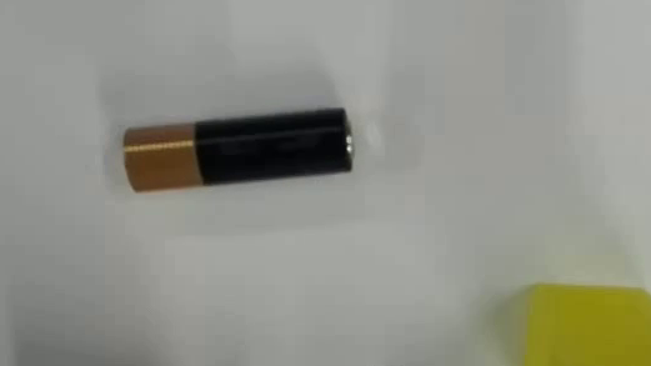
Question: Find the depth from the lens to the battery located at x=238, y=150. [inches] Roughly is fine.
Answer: Depth: 8 in.

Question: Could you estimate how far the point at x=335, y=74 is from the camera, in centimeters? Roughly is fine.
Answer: I'd say 20 cm.

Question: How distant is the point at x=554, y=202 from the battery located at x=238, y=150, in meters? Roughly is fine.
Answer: Around 0.07 m.

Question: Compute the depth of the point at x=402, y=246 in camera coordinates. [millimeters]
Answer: Roughly 207 mm.

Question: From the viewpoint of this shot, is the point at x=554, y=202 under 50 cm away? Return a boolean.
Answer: True

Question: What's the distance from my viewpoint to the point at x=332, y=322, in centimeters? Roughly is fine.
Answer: Roughly 21 cm from the viewpoint.

